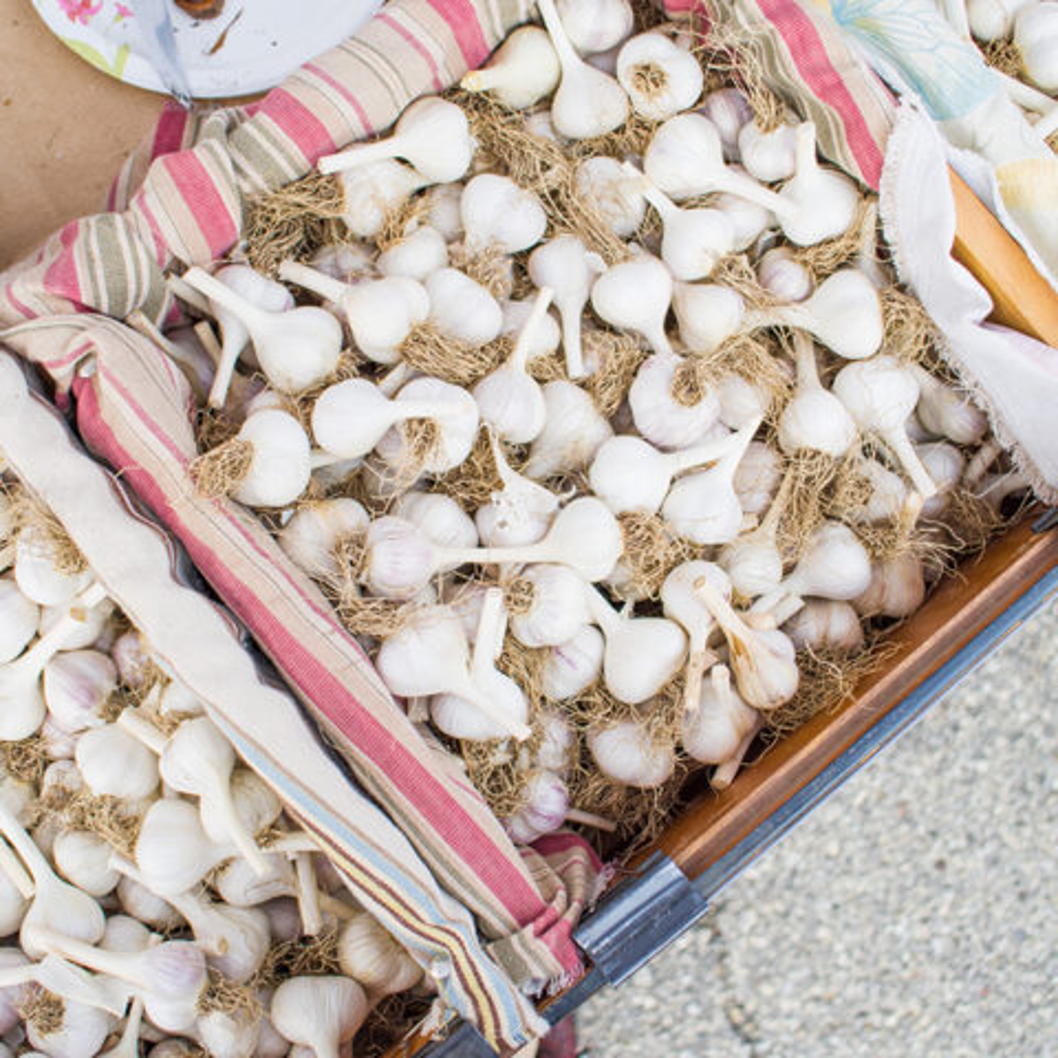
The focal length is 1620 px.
1. From this photo, how wide is the garlic stem at (307, 893), in centimetres? A rough figure will do.
approximately 1 centimeter
2. Before I go further, how long is the garlic bulb at (814, 411), in centimetres? A rough figure will do.
approximately 7 centimeters
3. Planning a pinch grasp on the garlic bulb at (814, 411): how wide is it, in centimetres? A rough figure will do.
approximately 4 centimeters
